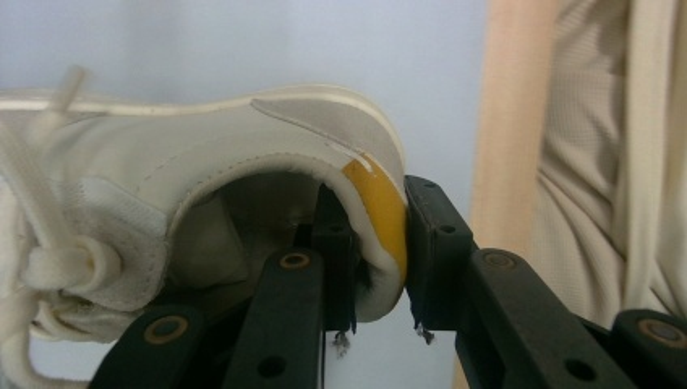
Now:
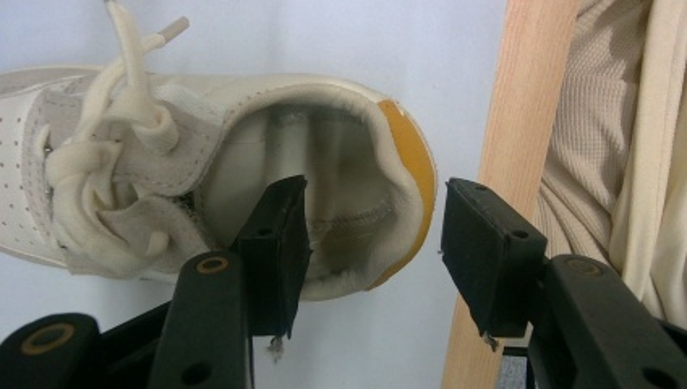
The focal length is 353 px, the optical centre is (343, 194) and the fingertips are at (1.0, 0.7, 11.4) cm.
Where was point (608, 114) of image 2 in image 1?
[598, 105]
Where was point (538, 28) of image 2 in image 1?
[520, 24]
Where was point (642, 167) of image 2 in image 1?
[636, 154]
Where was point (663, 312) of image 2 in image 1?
[674, 298]
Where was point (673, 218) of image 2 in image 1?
[673, 202]
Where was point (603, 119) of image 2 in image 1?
[593, 111]
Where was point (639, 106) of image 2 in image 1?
[627, 96]
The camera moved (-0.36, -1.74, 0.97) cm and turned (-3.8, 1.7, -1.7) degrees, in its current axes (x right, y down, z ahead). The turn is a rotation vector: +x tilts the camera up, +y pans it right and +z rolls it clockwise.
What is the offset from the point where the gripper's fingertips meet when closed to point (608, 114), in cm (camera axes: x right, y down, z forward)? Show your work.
In image 1: (598, 105)
Lens distortion: small
Without the rotation = (598, 105) rotated by (3.8, -1.7, 1.7) degrees = (590, 89)
Disparity in y = 89 - 114 = -25 px
Pixels from centre = 89 - 194 = -105 px
Depth = (focal length · move down - pixels from centre · move ahead) / disparity = (353 · (-1.74) - (-105) · 0.97) / (-25) = (-614.22 - (-101.85)) / (-25) = -512.37 / (-25) = 20.5 cm
Right of the camera ≈ 15.6 cm
Down from the camera ≈ -4.7 cm
Offset = (right, down, depth) - fingertips = (15.6, -4.7, 20.5) - (1.0, 0.7, 11.4) = (14.6, -5.4, 9.1) cm
Between the fingers? no
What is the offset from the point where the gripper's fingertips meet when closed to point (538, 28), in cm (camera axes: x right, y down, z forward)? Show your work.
In image 1: (520, 24)
Lens distortion: small
Without the rotation = (520, 24) rotated by (3.8, -1.7, 1.7) degrees = (518, 2)
Disparity in y = 2 - 28 = -26 px
Pixels from centre = 2 - 194 = -192 px
Depth = (focal length · move down - pixels from centre · move ahead) / disparity = (353 · (-1.74) - (-192) · 0.97) / (-26) = (-614.22 - (-186.24)) / (-26) = -427.98 / (-26) = 16.5 cm
Right of the camera ≈ 9.2 cm
Down from the camera ≈ -7.9 cm
Offset = (right, down, depth) - fingertips = (9.2, -7.9, 16.5) - (1.0, 0.7, 11.4) = (8.2, -8.6, 5.1) cm
Between the fingers? no
